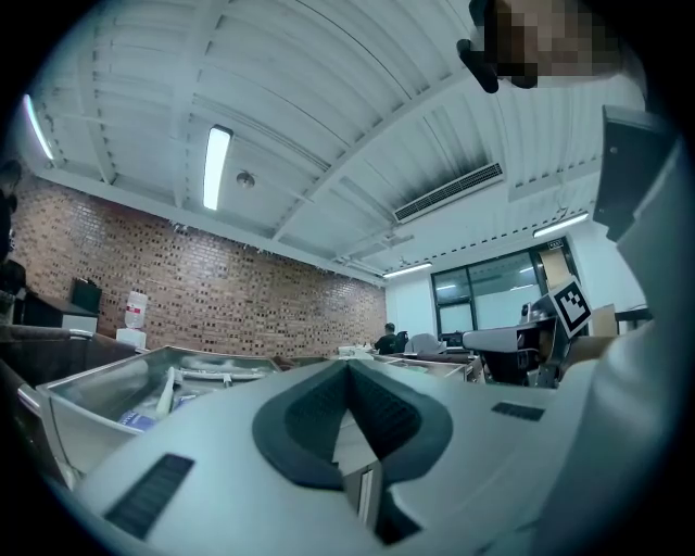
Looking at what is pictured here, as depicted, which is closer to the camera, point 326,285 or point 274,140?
point 274,140

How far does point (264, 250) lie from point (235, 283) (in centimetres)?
102.1

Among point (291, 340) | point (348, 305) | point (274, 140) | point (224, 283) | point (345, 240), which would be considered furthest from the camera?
point (348, 305)

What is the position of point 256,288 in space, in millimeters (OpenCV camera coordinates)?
(-2040, 300, 3170)

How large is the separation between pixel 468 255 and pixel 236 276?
611.9 cm

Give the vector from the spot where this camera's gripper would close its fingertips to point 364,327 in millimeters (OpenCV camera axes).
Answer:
(396, 1709, 5092)

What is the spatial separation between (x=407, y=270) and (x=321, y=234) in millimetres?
2812

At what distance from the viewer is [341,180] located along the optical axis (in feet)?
7.69

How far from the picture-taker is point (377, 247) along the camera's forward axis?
4.16 metres

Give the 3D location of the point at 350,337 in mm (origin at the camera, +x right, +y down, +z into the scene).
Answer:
(-58, 1903, 4700)

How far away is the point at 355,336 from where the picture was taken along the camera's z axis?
15.936ft

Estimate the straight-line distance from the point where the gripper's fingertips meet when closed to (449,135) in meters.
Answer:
2.61

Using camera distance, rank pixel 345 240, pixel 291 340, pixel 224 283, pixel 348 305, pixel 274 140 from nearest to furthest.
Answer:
pixel 274 140 → pixel 224 283 → pixel 291 340 → pixel 345 240 → pixel 348 305

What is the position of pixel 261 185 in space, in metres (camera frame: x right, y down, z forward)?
(-1.567, -1.540, 2.372)

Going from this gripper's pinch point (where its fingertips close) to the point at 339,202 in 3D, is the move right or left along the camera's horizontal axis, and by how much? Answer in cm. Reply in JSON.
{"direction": "left", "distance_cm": 24.5}

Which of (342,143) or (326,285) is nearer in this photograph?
(342,143)

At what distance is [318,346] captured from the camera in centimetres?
390.4

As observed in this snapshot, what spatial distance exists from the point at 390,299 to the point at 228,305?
504.8cm

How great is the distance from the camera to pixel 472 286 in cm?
424.0

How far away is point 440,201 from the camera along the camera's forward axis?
2111 millimetres

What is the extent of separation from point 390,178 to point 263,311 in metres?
3.50

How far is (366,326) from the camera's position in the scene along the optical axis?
5.28m

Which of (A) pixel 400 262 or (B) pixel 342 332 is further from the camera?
(A) pixel 400 262

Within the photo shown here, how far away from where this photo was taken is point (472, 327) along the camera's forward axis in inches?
156.71

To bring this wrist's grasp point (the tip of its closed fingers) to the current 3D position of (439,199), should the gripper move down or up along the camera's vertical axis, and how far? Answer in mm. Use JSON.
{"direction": "up", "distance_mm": 1173}

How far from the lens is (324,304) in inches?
169.66

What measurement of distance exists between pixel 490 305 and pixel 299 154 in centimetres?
570.0
